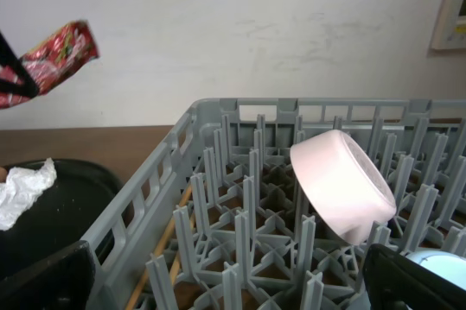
lateral offset of the white bowl at 345,187 from the gripper fingers, in centimeters?
=> 10.4 cm right, more or less.
How much farther forward along the approach axis is the white bowl at 345,187 than the fingertips, in centimeters?
=> That'd be 13.7 cm.
